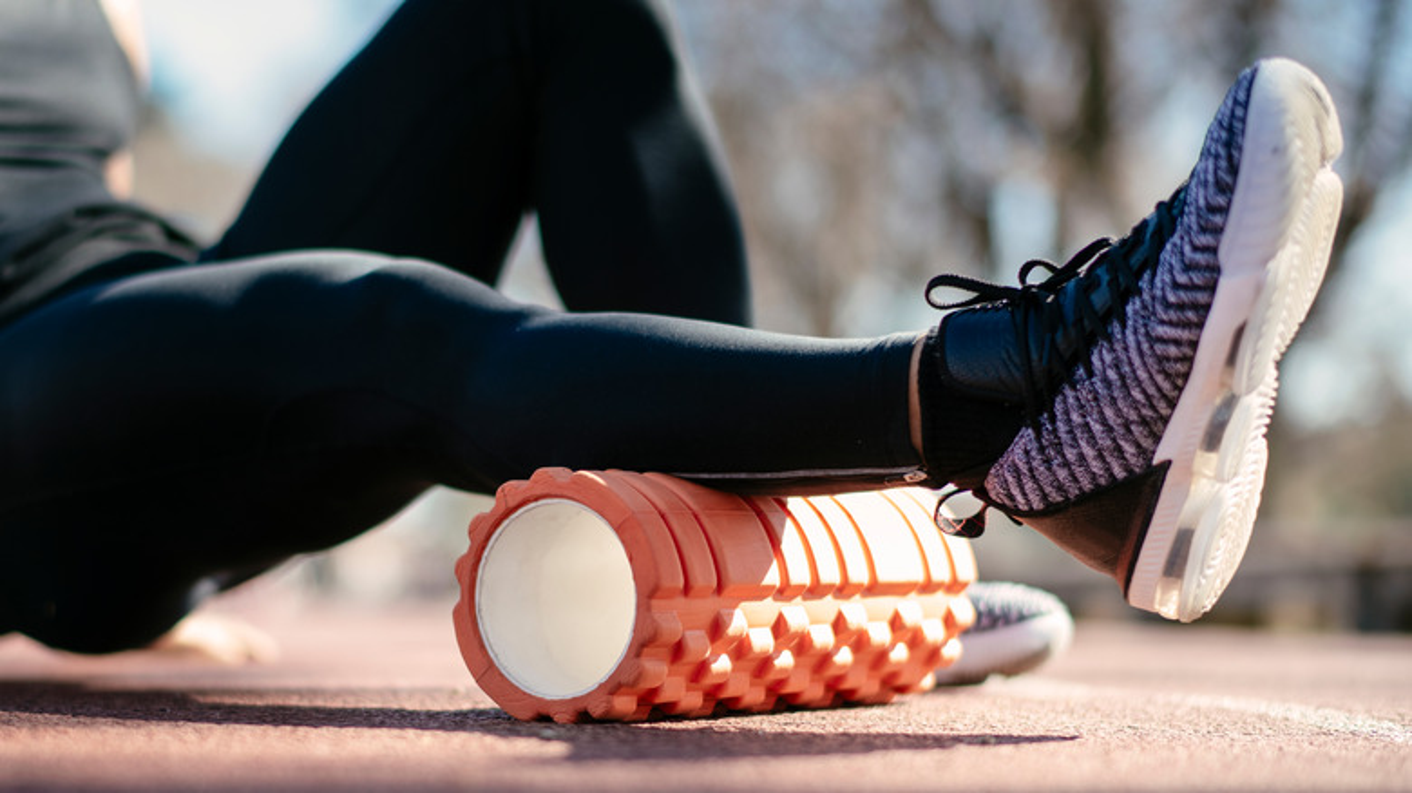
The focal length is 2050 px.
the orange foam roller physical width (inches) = 5.0
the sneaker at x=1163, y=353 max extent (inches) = 10.5
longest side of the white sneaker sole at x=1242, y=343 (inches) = 10.8
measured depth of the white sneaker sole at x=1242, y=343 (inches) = 38.9
